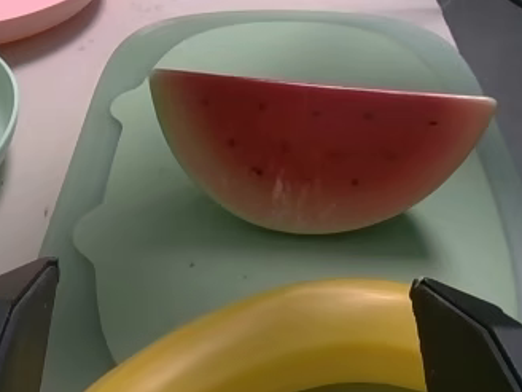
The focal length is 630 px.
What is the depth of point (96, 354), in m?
0.24
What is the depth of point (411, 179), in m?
0.25
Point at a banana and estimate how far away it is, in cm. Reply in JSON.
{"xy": [284, 341], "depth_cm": 20.0}
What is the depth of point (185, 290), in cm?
25.8
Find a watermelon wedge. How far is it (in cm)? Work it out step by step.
Pixel: (301, 158)
Edges: (310, 232), (322, 86)
Apparent size = √((322 − 310)² + (232 − 86)²) = 146 px
Real size ≈ 6.1 cm
Distance from the camera = focal length × real size / apparent size = 630 × 6.1 / 146 = 26.3 cm
